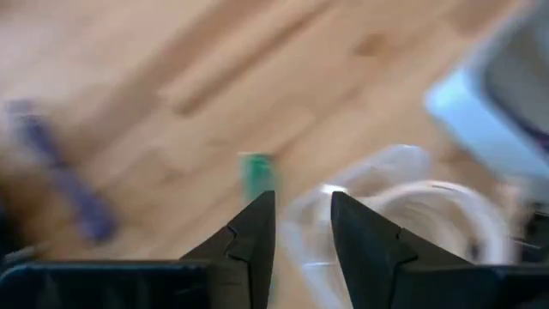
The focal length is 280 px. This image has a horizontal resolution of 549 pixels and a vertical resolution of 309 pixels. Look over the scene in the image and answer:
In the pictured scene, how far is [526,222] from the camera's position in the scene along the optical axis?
0.287 metres

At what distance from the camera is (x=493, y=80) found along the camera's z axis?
327 millimetres

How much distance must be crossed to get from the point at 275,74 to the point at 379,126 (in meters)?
0.136

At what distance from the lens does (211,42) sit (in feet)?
1.043

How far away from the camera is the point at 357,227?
0.077m

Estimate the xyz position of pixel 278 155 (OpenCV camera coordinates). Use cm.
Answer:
(0.2, -0.1, 31.7)

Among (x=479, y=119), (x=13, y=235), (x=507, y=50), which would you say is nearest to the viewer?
(x=479, y=119)

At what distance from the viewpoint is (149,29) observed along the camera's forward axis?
314mm

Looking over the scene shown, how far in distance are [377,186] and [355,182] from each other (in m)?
0.025

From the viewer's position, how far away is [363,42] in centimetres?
32.9

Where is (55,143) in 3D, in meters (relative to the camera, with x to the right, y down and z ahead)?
(-0.243, -0.014, 0.302)

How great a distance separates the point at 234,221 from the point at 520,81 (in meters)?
0.408

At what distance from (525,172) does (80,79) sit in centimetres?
47.9

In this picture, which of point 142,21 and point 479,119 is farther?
point 142,21

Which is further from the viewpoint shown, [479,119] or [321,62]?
[321,62]

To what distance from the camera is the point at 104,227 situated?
29.6 cm

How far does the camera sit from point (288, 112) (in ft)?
1.050

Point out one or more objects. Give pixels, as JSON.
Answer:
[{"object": "green cable", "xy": [255, 172]}]
